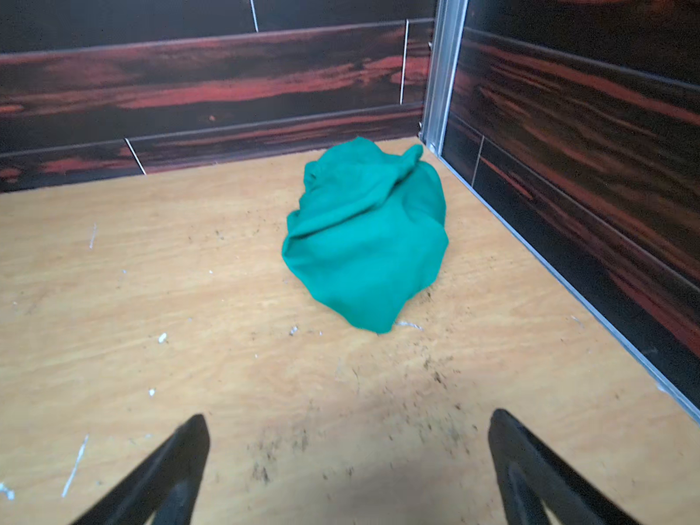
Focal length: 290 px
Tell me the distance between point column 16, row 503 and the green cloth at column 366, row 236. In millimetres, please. My estimate is 263 millimetres.
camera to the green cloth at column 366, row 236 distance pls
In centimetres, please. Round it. About 24 centimetres.
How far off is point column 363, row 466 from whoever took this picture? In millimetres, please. 176 millimetres, roughly.
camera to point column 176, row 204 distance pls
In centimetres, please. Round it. I'd estimate 38 centimetres.
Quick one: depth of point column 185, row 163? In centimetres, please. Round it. It's about 48 centimetres away.
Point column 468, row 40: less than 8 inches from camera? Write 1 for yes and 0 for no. 0
